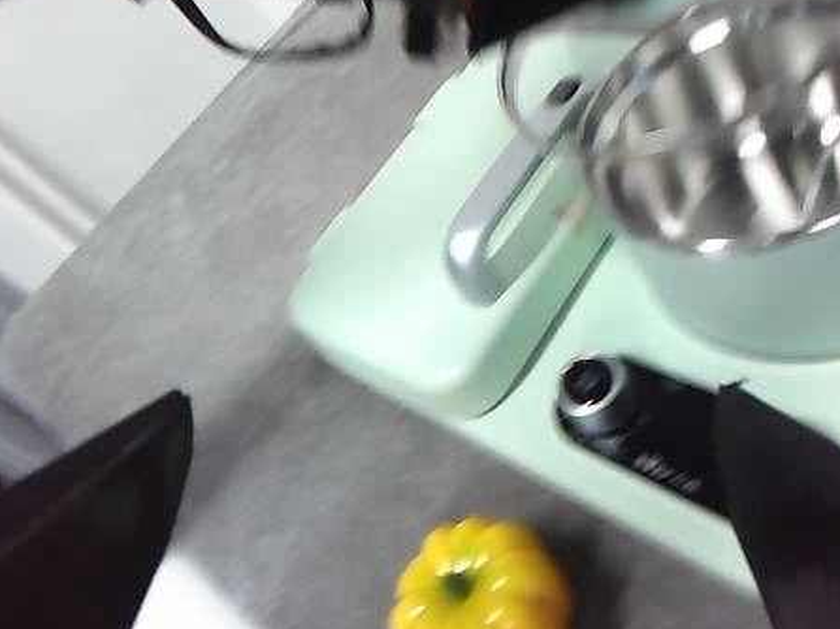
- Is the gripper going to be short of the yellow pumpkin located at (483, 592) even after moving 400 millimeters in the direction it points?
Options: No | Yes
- No
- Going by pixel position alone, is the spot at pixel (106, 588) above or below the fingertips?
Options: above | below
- below
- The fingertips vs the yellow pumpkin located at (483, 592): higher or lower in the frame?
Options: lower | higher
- higher
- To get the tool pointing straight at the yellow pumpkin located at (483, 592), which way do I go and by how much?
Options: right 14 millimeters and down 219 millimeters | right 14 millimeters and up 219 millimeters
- right 14 millimeters and down 219 millimeters
